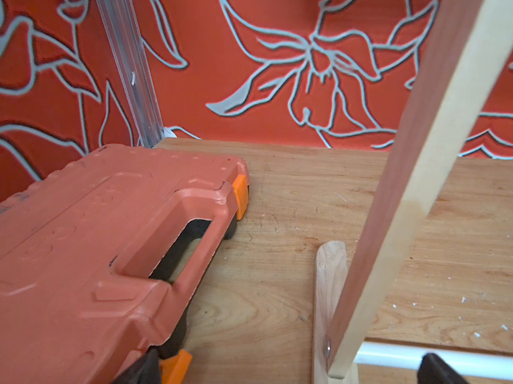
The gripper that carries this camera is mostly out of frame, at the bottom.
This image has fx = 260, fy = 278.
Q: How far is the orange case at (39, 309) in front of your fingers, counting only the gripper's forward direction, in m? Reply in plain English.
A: The orange case at (39, 309) lies ahead of the gripper tips, along the gripper axis, by 0.048 meters.
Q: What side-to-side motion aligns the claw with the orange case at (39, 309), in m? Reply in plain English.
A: Lining my fingers up with the orange case at (39, 309) takes a sideways move of 0.141 meters to the left.
